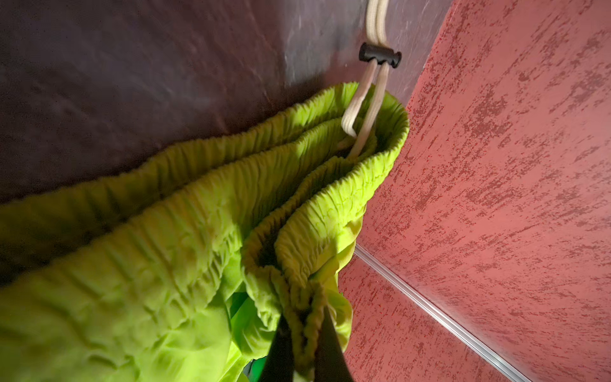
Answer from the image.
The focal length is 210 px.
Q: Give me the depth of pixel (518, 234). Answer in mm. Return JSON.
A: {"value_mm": 406}
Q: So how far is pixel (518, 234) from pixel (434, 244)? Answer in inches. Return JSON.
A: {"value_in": 8.2}
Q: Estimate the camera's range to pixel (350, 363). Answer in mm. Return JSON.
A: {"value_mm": 819}
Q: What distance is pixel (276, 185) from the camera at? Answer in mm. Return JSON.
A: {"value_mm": 98}
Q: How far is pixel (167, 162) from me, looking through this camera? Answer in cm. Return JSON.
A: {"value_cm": 6.9}
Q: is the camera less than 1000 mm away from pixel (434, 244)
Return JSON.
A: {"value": true}
